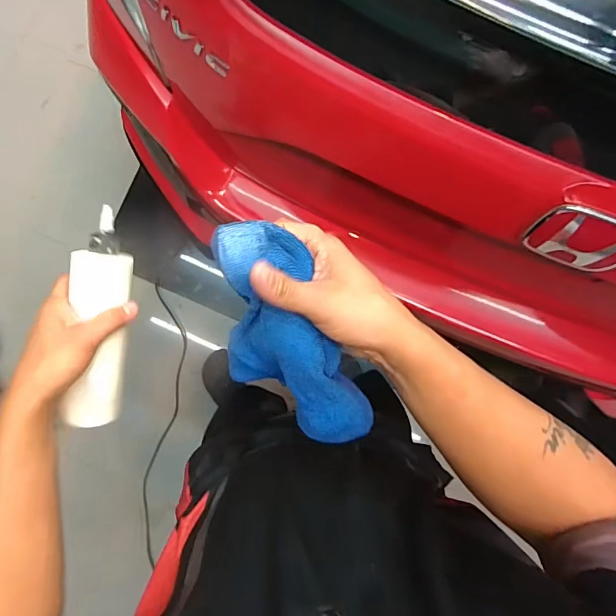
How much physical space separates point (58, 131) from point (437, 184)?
1.464m

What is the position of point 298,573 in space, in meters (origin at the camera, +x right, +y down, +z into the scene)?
(-0.009, 0.173, 0.297)

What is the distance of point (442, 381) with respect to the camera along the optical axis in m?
0.329

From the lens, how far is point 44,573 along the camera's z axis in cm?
34.9

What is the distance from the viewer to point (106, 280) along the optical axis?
0.421 metres

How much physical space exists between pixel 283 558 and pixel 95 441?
3.619 ft

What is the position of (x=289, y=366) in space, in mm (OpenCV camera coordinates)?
(-17, 45, 346)

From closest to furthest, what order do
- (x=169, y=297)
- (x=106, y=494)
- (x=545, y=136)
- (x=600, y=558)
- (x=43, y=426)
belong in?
(x=600, y=558)
(x=43, y=426)
(x=545, y=136)
(x=106, y=494)
(x=169, y=297)

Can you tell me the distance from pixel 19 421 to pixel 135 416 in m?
1.008

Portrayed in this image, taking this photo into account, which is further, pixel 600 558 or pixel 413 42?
pixel 413 42

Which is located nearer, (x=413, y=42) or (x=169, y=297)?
(x=413, y=42)

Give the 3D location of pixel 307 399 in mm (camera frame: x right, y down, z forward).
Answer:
(-3, 74, 362)

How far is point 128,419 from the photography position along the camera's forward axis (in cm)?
127.3

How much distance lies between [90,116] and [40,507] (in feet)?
4.893

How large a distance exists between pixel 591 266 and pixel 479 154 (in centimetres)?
17.9

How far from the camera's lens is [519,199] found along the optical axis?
0.476m

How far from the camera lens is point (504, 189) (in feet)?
1.561

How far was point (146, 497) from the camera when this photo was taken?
124.8 cm

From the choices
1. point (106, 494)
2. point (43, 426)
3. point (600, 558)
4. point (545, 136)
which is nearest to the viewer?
point (600, 558)

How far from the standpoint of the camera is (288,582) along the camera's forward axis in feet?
0.943

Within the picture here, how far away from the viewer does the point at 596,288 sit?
0.857 metres

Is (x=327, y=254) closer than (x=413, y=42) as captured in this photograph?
Yes

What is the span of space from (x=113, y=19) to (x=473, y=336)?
0.834m
